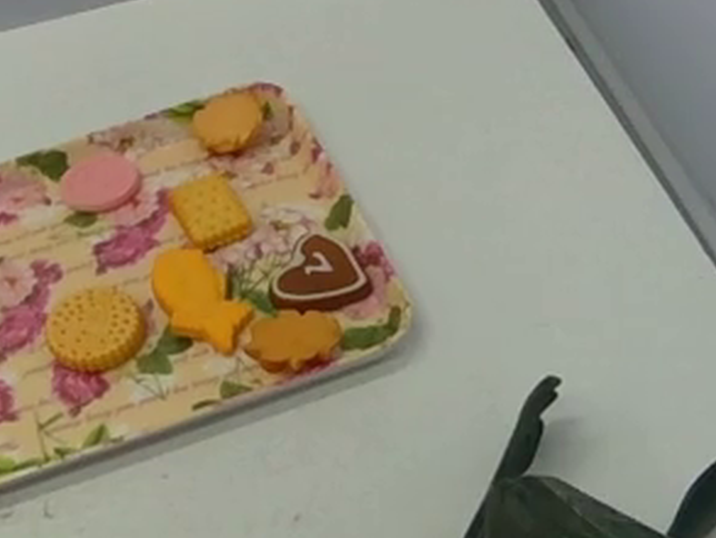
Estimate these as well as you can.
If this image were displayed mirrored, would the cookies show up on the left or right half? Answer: right
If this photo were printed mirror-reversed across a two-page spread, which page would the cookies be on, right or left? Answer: right
